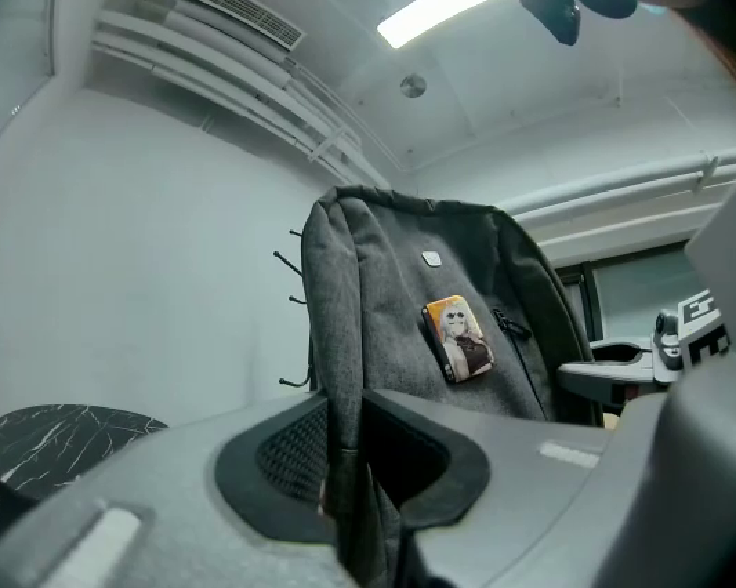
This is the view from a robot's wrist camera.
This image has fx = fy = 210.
Question: Give me the range from the camera to point 336,247. Write numbers in words.
Answer: Fourteen centimetres.

Question: does point 339,291 sit closer to the lens than point 413,169 does
Answer: Yes.

Question: What is the distance between the camera and point 200,300? Write numbers in words.
Answer: One hundred two centimetres.

